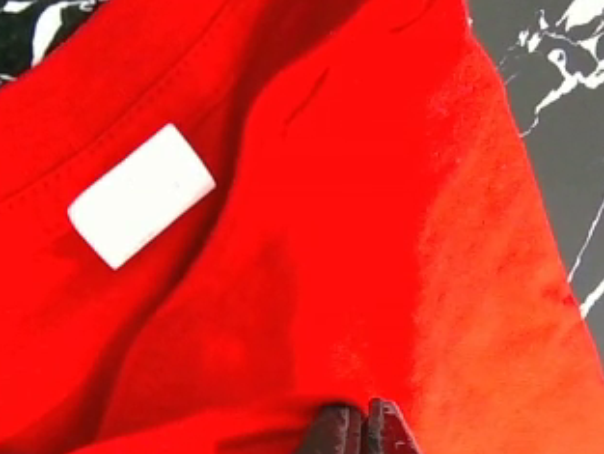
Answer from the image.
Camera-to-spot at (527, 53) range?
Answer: 19.9 cm or so.
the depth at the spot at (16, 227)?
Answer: Roughly 14.0 cm.
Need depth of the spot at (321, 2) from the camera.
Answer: I'd say 15.5 cm.
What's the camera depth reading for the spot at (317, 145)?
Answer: About 15.6 cm.
